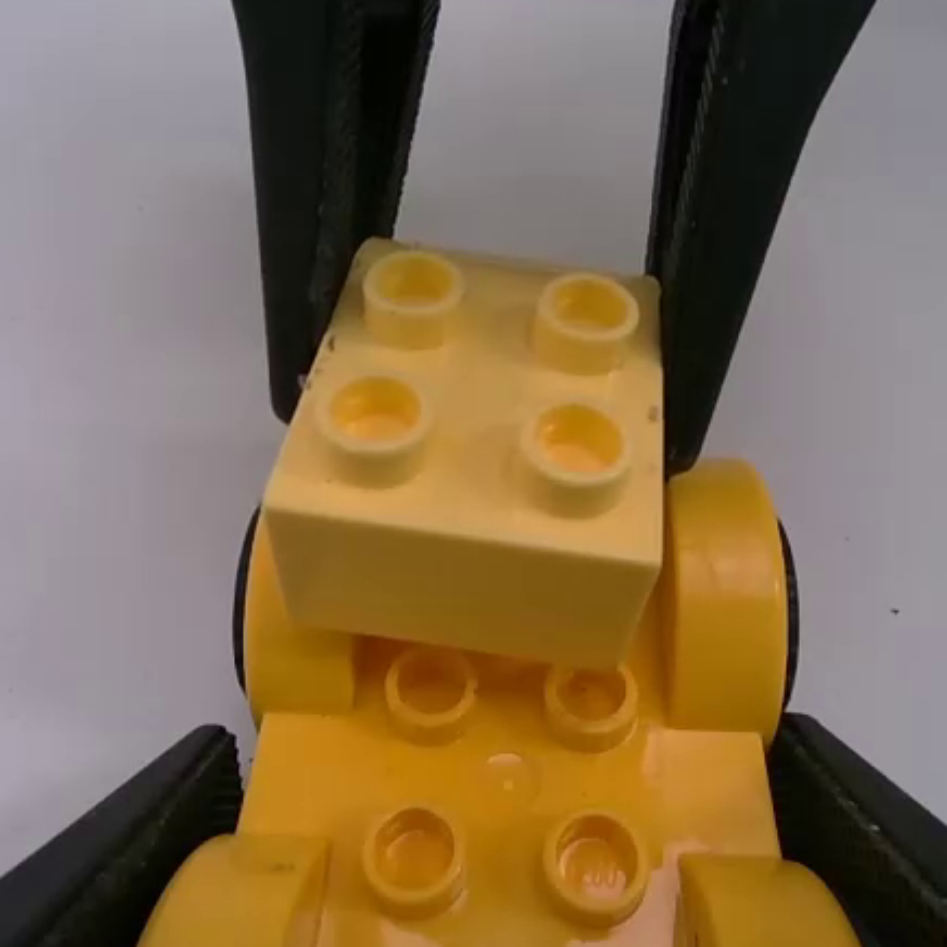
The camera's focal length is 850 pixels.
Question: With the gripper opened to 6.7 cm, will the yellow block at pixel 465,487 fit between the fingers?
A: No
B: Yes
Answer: B

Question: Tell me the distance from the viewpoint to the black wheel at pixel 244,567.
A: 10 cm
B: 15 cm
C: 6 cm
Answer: A

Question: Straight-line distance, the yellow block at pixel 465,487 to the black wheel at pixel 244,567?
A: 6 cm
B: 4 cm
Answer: B

